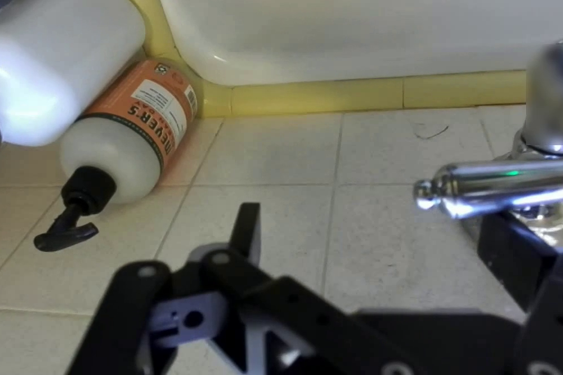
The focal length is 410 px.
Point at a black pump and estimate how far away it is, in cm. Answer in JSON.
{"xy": [90, 186], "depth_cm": 25.7}
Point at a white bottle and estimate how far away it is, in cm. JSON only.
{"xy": [38, 59], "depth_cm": 23.4}
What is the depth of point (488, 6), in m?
0.327
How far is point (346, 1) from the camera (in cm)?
33.3
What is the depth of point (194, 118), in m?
0.383
